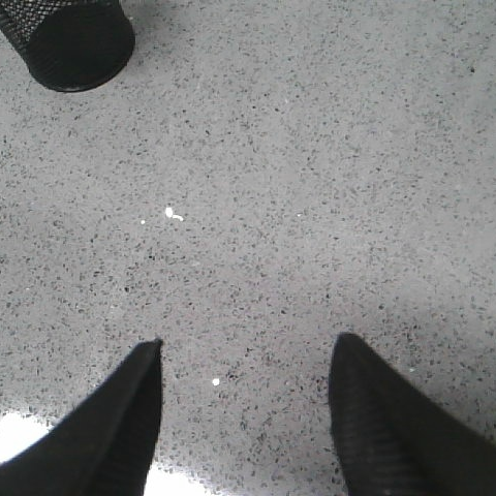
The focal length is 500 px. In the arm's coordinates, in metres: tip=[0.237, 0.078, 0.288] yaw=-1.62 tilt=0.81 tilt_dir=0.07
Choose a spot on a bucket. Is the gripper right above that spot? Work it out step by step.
Bucket: at (70, 40)
Spot straight below the gripper: (292, 431)
Error right in the picture ≈ -0.124 m
Error up in the picture ≈ 0.238 m
Picture right, in the arm's axes = (cos(yaw), sin(yaw)) = (cos(-1.62), sin(-1.62)) = (-0.049, -0.999)
Picture up, in the arm's axes = (-sin(yaw), cos(yaw)) = (0.999, -0.049)
Move = error right × picture right + error up × picture up = -0.124 × (-0.049, -0.999) + 0.238 × (0.999, -0.049) = (0.244, 0.112) m
Target = tip + move = (0.237, 0.078) + (0.244, 0.112) = (0.481, 0.190) m
Length of the move = √(0.244² + 0.112²) = 0.268 m
Lined up (within 0.02 m)? 0.268 ≥ 0.02, so no
